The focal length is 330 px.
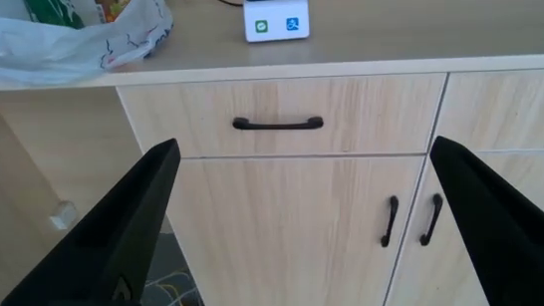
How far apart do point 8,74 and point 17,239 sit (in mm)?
1061

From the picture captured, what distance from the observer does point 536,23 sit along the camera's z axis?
1.621 feet

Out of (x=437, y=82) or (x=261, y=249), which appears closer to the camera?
(x=437, y=82)

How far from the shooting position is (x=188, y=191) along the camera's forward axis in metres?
0.573

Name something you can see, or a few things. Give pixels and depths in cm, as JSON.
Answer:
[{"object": "scanner", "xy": [276, 11], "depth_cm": 46.7}]

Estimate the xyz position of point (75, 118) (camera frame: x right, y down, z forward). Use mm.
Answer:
(-613, -108, 1050)

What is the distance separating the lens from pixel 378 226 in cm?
60.7

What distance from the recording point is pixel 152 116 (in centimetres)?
48.2

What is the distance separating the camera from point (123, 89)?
0.453m

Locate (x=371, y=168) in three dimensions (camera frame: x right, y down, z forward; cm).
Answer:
(16.1, 2.7, 52.7)

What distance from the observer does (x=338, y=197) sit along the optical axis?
1.852 feet

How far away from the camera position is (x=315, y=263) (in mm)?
685

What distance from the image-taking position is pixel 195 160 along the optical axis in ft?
1.746

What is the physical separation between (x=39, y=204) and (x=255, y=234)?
1063 millimetres

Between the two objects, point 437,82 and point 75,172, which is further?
point 75,172

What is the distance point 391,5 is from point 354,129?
0.288m

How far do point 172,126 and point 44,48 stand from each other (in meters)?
0.184

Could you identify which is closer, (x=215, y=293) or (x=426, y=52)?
(x=426, y=52)
